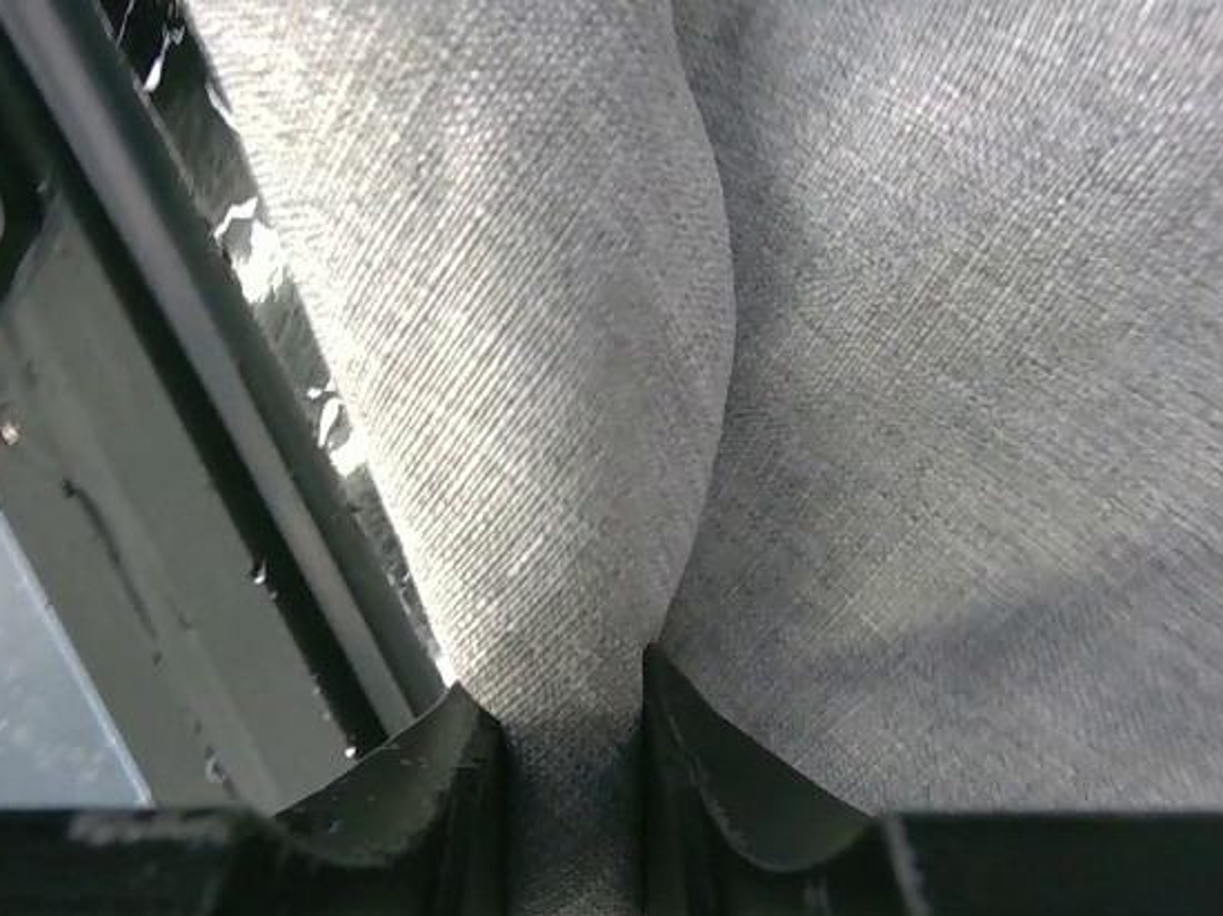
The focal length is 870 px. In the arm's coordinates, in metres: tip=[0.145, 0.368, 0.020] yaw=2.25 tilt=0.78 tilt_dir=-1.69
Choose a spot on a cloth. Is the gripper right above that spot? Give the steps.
Cloth: at (970, 243)
Going straight down, the gripper lands at: (606, 637)
Error right in the picture: about 0.054 m
Error up in the picture: about 0.067 m
Picture right, in the arm's axes = (cos(yaw), sin(yaw)) = (cos(2.25), sin(2.25)) = (-0.628, 0.778)
Picture up, in the arm's axes = (-sin(yaw), cos(yaw)) = (-0.778, -0.628)
Move = error right * picture right + error up * picture up = 0.054 * (-0.628, 0.778) + 0.067 * (-0.778, -0.628) = (-0.086, 0.000) m
Goal = tip + move = (0.145, 0.368) + (-0.086, 0.000) = (0.059, 0.368) m
Distance to move = sqrt((-0.086)^2 + 0.000^2) = 0.086 m
Lined up (within 0.02 m)? 0.086 >= 0.02, so no
